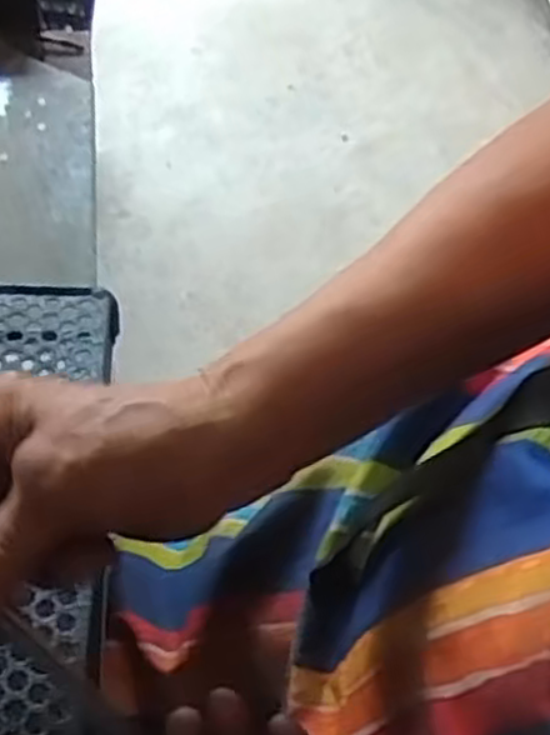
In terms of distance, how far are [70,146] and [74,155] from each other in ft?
0.037

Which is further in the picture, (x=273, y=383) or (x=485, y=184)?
(x=485, y=184)

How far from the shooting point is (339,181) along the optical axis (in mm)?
1448

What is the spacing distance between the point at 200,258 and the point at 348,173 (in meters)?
0.295

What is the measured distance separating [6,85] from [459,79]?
1.136 m

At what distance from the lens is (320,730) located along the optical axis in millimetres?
397

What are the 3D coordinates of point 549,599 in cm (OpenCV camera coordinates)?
(7.7, 6.6, 26.5)

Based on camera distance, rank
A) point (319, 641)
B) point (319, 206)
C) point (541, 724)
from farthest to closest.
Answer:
point (319, 206) > point (319, 641) > point (541, 724)

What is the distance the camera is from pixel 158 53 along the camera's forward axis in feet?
5.308

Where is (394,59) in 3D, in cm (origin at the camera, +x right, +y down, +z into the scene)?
(20.4, -54.2, 168.4)

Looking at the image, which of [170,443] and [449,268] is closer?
[170,443]

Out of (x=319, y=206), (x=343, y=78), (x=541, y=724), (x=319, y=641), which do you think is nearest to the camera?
(x=541, y=724)

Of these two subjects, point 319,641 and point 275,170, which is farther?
point 275,170

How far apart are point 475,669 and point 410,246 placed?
14.7 cm

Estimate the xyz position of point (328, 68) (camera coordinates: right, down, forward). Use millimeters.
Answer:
(86, -518, 1640)

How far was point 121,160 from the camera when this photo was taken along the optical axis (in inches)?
56.09

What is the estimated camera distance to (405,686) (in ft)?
1.053

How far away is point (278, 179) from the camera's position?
145.3cm

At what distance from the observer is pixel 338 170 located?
1467mm

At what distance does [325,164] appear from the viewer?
147.9cm

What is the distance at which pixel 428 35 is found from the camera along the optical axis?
1735mm

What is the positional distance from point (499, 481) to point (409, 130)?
131.8 centimetres

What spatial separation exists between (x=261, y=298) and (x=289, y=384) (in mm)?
997
